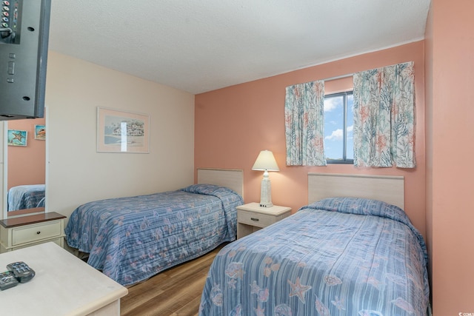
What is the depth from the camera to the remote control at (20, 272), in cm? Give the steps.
Edge pixels: (13, 262), (30, 280)
Physical span across the line of sight ≈ 10.1 cm
Span in pixels = √((30 - 13)² + (280 - 262)²) = 25 px
Focal length ≈ 230 px
Distance from the camera = focal length · physical span / span in pixels = 230 · 10.1 / 25 = 92.9 cm
